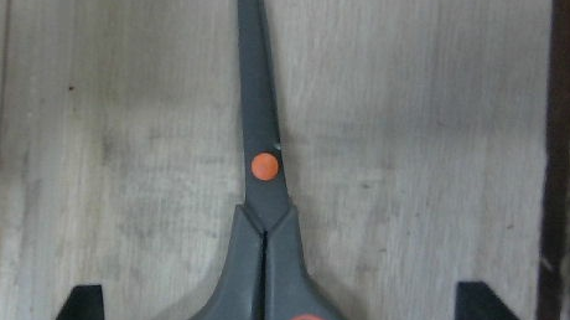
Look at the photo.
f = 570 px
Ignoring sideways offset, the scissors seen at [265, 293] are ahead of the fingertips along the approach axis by 5.0 cm.
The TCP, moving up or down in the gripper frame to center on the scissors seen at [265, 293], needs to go 2.3 cm down.
